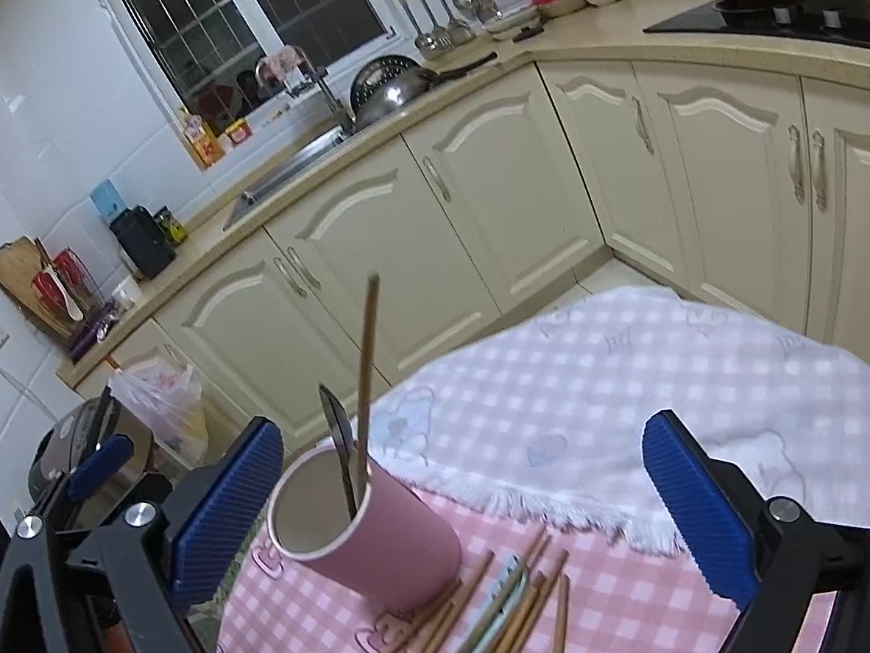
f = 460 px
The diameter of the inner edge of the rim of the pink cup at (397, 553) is 75 millimeters.
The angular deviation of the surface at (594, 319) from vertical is 90 degrees.
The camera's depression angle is 34 degrees.
